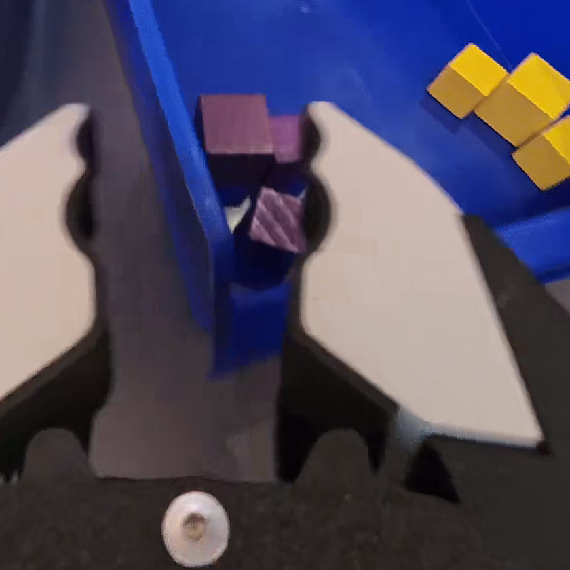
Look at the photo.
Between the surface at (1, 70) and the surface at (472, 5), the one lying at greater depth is the surface at (472, 5).
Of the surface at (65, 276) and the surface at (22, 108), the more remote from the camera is the surface at (22, 108).
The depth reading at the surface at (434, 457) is seven centimetres.
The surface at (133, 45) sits thirteen centimetres from the camera.
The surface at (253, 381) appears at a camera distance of nineteen centimetres.
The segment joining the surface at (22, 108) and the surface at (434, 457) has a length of nineteen centimetres.
